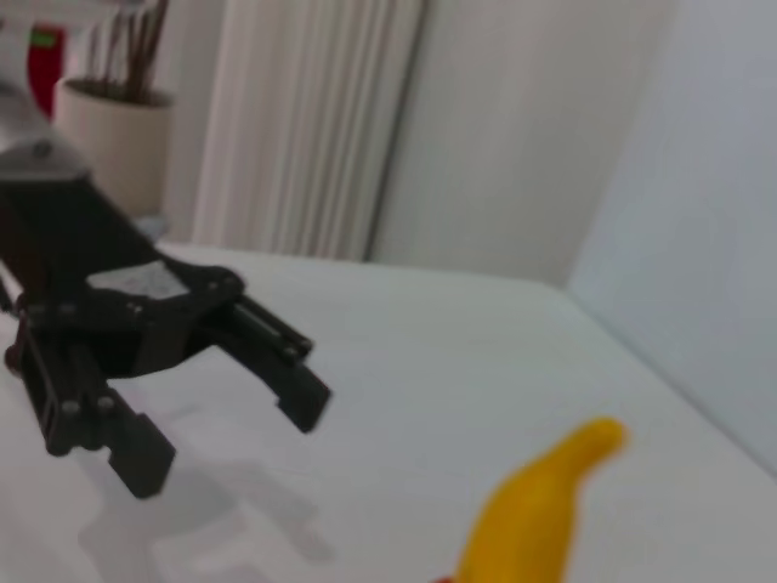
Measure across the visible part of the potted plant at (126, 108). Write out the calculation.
Actual size ~ 26.7 cm
Endpoints: (55, 108), (171, 108)
Apparent size = 171 - 55 = 116 px
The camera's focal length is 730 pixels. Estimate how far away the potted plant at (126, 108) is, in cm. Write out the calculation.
Distance from the camera = focal length * actual size / apparent size = 730 * 26.7 / 116 = 168.0 cm
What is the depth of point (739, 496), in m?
0.470
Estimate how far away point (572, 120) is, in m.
1.063
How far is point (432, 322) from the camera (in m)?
0.595
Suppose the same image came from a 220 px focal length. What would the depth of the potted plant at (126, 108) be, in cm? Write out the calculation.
Distance from the camera = focal length * actual size / apparent size = 220 * 26.7 / 116 = 50.6 cm
